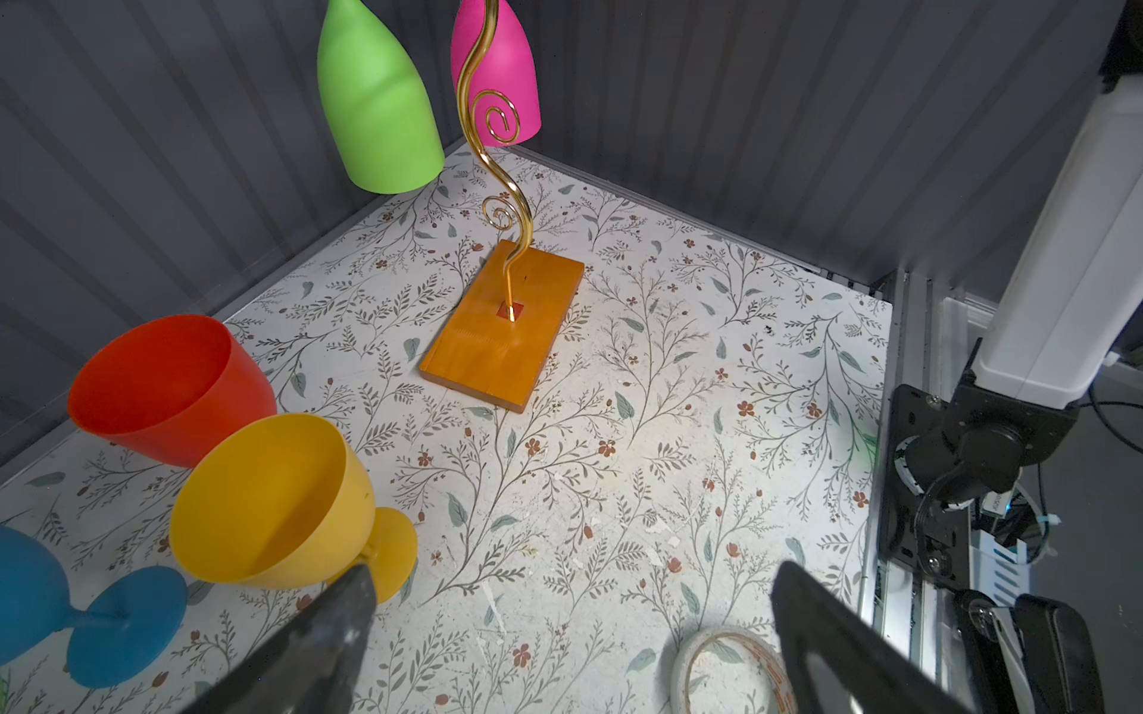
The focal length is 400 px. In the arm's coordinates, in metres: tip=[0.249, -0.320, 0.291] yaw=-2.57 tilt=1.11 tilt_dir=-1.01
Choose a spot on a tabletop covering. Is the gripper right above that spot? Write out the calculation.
Tabletop covering: at (613, 514)
Going straight down, the gripper lands at: (560, 654)
Error right in the image ≈ 0.049 m
Error up in the image ≈ 0.100 m
Image right, in the arm's axes = (cos(yaw), sin(yaw)) = (cos(-2.57), sin(-2.57)) = (-0.841, -0.541)
Image up, in the arm's axes = (-sin(yaw), cos(yaw)) = (0.541, -0.841)
Move = error right · image right + error up · image up = 0.049 · (-0.841, -0.541) + 0.100 · (0.541, -0.841) = (0.013, -0.111) m
New position = tip + move = (0.249, -0.320) + (0.013, -0.111) = (0.262, -0.431) m
Distance to move = √(0.013² + (-0.111)²) = 0.112 m
Lined up (within 0.02 m)? 0.112 ≥ 0.02, so no
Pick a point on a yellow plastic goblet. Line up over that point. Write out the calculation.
Yellow plastic goblet: at (275, 516)
Going straight down, the gripper lands at: (560, 654)
Error right in the image ≈ -0.188 m
Error up in the image ≈ 0.067 m
Image right, in the arm's axes = (cos(yaw), sin(yaw)) = (cos(-2.57), sin(-2.57)) = (-0.841, -0.541)
Image up, in the arm's axes = (-sin(yaw), cos(yaw)) = (0.541, -0.841)
Move = error right · image right + error up · image up = -0.188 · (-0.841, -0.541) + 0.067 · (0.541, -0.841) = (0.194, 0.045) m
New position = tip + move = (0.249, -0.320) + (0.194, 0.045) = (0.443, -0.275) m
Distance to move = √(0.194² + 0.045²) = 0.199 m
Already lined up (within 0.02 m)? 0.199 ≥ 0.02, so no
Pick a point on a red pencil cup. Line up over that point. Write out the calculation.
Red pencil cup: at (172, 388)
Going straight down, the gripper lands at: (560, 654)
Error right in the image ≈ -0.279 m
Error up in the image ≈ 0.144 m
Image right, in the arm's axes = (cos(yaw), sin(yaw)) = (cos(-2.57), sin(-2.57)) = (-0.841, -0.541)
Image up, in the arm's axes = (-sin(yaw), cos(yaw)) = (0.541, -0.841)
Move = error right · image right + error up · image up = -0.279 · (-0.841, -0.541) + 0.144 · (0.541, -0.841) = (0.313, 0.030) m
New position = tip + move = (0.249, -0.320) + (0.313, 0.030) = (0.562, -0.290) m
Distance to move = √(0.313² + 0.030²) = 0.314 m
Already lined up (within 0.02 m)? 0.314 ≥ 0.02, so no
